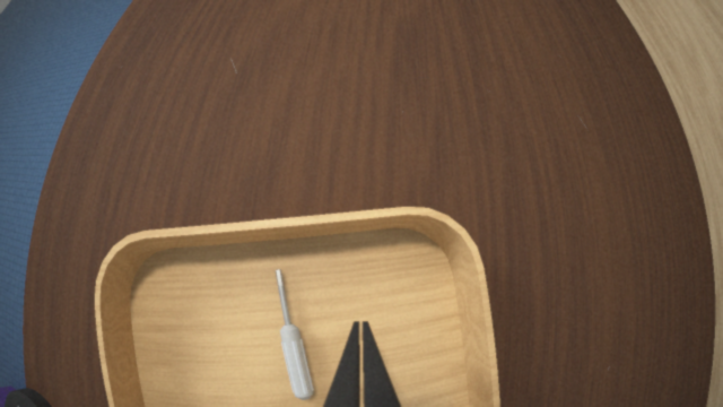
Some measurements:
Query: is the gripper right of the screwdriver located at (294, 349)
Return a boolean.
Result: true
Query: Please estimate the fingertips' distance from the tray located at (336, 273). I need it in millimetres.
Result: 62 mm
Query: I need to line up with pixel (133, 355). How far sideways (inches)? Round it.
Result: left by 6 in
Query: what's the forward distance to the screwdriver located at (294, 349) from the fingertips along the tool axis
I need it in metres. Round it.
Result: 0.02 m
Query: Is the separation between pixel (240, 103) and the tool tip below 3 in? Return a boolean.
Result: false
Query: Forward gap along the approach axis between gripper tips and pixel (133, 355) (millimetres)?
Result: 7 mm
